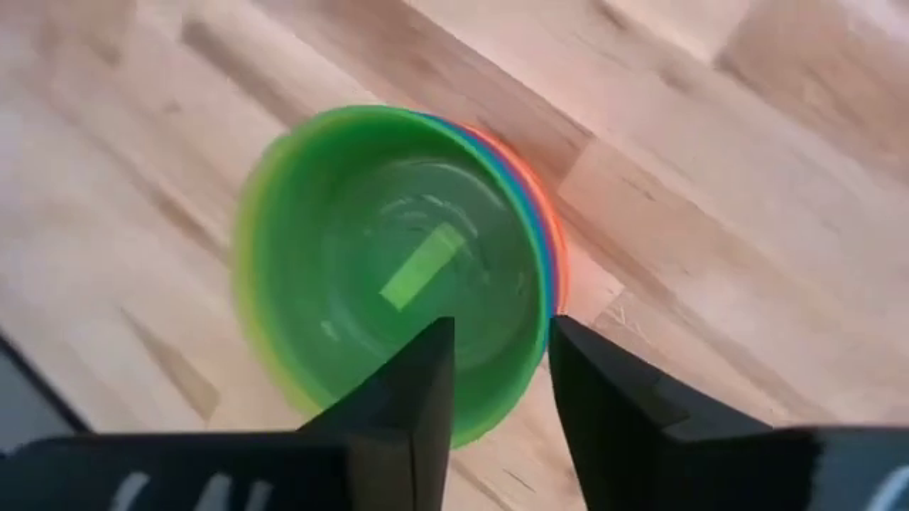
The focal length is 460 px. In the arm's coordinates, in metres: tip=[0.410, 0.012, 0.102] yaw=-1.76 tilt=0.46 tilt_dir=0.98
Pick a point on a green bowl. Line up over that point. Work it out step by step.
Green bowl: at (384, 236)
Spot straight below the gripper: (586, 256)
Offset right in the picture ~ -0.076 m
Offset up in the picture ~ 0.011 m
Picture right, in the arm's axes = (cos(yaw), sin(yaw)) = (cos(-1.76), sin(-1.76)) = (-0.188, -0.982)
Picture up, in the arm's axes = (-sin(yaw), cos(yaw)) = (0.982, -0.188)
Move = offset right * picture right + offset up * picture up = -0.076 * (-0.188, -0.982) + 0.011 * (0.982, -0.188) = (0.025, 0.073) m
Goal = tip + move = (0.410, 0.012) + (0.025, 0.073) = (0.435, 0.085) m
Distance to move = sqrt(0.025**2 + 0.073**2) = 0.077 m
Lined up already (within 0.02 m)? 0.077 >= 0.02, so no
